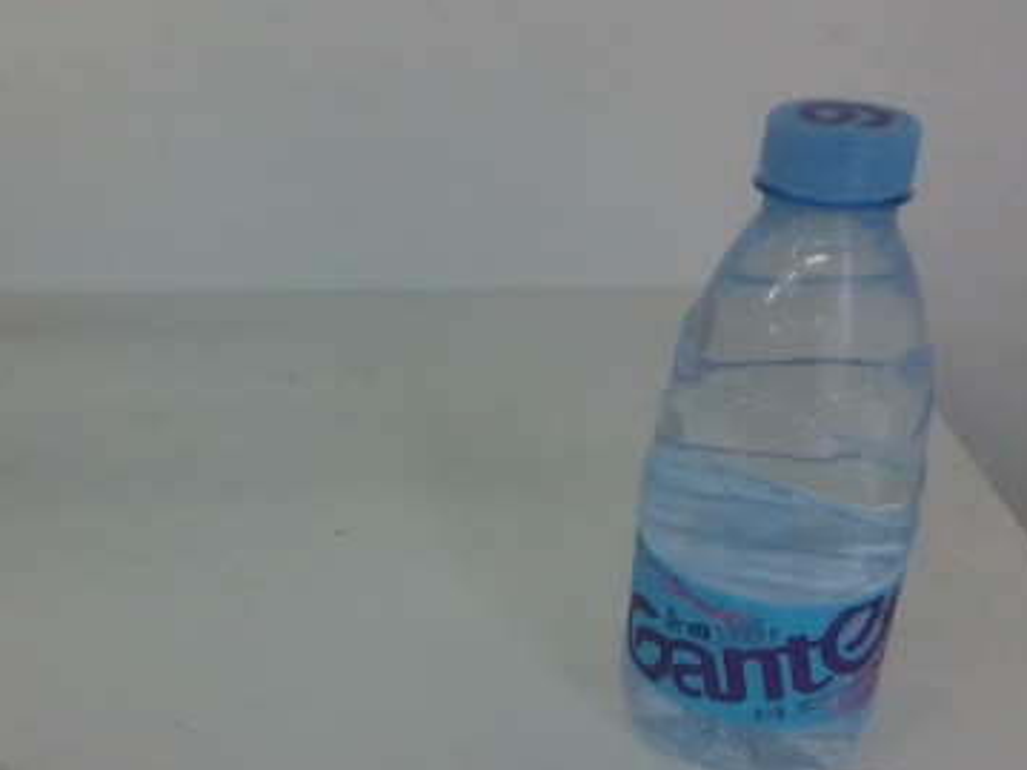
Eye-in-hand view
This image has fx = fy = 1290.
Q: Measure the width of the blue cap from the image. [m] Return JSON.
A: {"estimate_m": 0.029}
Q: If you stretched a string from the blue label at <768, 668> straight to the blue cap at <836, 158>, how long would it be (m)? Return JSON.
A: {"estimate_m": 0.121}
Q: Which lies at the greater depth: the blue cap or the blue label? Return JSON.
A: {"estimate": "blue label"}
